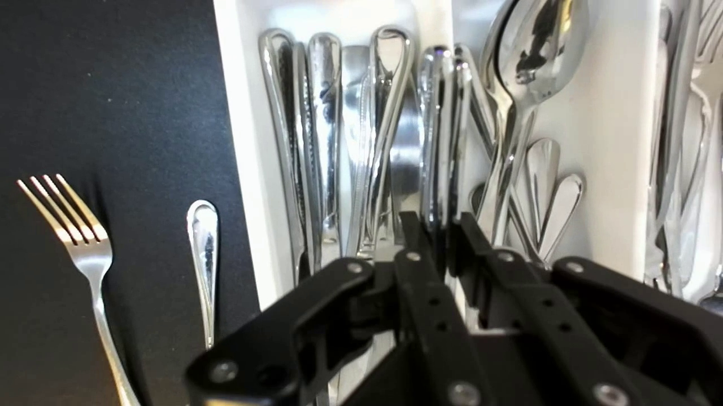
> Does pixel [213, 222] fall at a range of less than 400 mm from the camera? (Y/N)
Y
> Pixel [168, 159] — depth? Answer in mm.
Approximately 233 mm.
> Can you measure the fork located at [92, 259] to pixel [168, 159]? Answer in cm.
~7.4 cm
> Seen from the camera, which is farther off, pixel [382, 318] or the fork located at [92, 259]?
Looks like the fork located at [92, 259].
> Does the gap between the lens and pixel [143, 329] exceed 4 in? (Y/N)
Y
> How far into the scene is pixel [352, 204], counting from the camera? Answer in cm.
Close to 22.8 cm.
